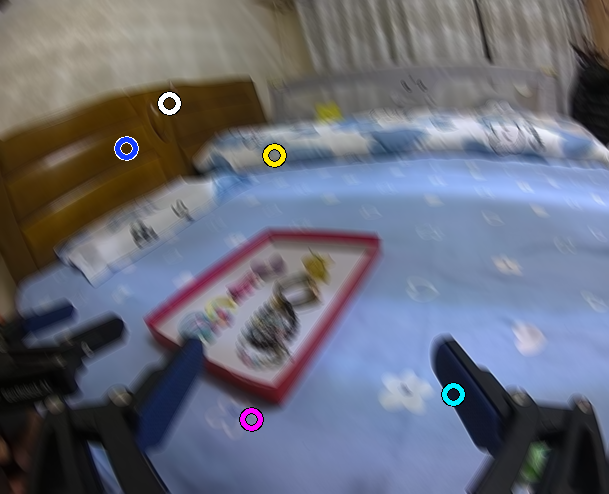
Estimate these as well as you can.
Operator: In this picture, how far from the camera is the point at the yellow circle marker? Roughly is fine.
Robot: 43in
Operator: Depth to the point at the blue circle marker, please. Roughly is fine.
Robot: 36in
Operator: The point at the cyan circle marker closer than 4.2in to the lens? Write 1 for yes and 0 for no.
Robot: 1
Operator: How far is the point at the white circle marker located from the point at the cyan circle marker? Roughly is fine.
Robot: 57in
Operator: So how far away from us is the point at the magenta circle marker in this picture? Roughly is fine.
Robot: 7in
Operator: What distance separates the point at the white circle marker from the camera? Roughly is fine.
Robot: 42in
